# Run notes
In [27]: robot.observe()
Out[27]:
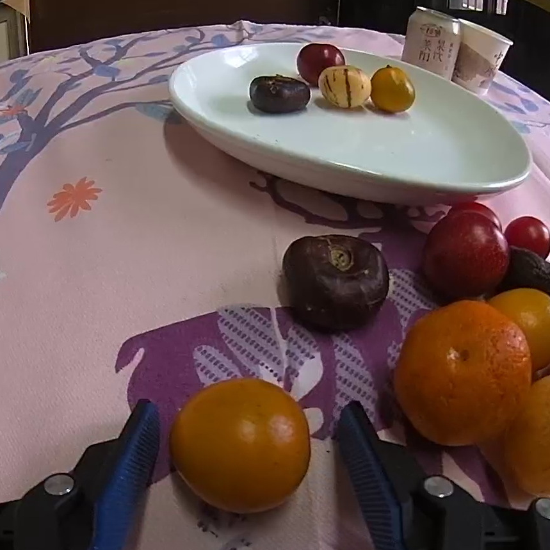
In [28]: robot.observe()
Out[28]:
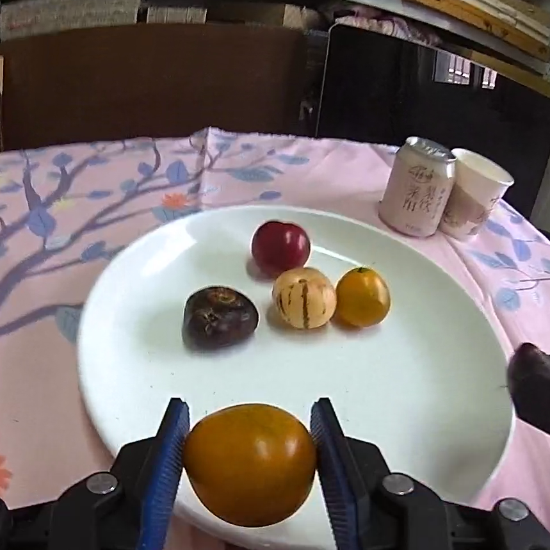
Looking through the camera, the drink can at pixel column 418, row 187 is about 34 centimetres away.
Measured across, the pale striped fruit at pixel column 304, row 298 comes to 4 centimetres.
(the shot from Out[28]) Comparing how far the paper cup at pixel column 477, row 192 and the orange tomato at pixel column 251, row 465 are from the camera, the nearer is the orange tomato.
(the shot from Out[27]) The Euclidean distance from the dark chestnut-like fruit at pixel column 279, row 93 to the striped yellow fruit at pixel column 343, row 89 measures 5 centimetres.
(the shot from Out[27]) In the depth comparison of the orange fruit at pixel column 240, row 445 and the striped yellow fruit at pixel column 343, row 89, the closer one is the orange fruit.
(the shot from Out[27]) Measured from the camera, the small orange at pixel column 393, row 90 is 25 centimetres away.
